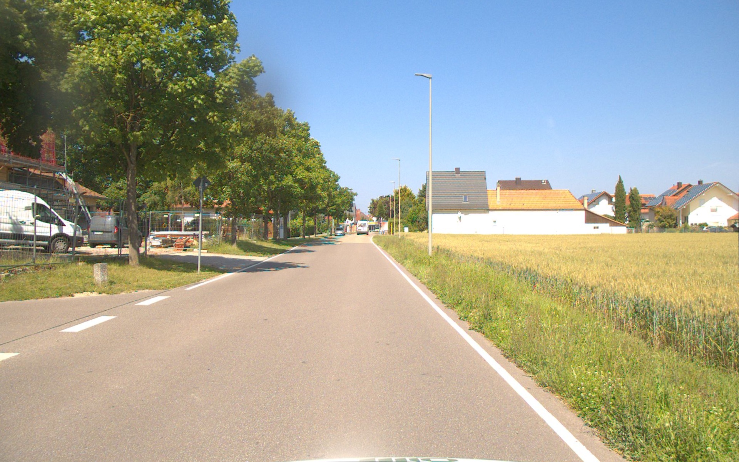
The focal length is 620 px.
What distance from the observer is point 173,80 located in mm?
17624

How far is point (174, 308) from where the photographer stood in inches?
459

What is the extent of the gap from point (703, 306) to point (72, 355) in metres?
7.53

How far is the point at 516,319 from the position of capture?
9.26 metres

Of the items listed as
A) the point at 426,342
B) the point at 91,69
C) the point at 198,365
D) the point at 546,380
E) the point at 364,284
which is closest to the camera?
the point at 546,380

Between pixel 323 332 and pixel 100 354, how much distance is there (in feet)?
10.2

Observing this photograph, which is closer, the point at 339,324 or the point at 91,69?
the point at 339,324

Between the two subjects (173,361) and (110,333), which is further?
(110,333)

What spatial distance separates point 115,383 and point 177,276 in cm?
1200

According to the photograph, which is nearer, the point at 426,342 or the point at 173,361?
the point at 173,361

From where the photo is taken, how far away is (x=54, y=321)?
991 centimetres

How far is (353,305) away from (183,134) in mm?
9120

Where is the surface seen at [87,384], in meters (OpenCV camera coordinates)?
(-2.82, 1.47, 6.10)

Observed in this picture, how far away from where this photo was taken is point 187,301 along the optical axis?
12781 mm

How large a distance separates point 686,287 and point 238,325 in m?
6.70

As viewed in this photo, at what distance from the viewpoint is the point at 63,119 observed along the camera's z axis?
65.9 ft

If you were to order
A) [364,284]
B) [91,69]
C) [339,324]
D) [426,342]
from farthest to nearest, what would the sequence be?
[364,284] → [91,69] → [339,324] → [426,342]

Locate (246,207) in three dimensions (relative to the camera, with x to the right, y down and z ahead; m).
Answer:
(-7.14, -1.06, 34.54)

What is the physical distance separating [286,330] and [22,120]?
14.6 metres

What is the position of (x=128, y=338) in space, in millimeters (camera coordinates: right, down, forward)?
(-3380, 1444, 8499)

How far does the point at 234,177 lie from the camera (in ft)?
110

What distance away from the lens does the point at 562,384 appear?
19.3ft

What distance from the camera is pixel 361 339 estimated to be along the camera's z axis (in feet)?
28.6
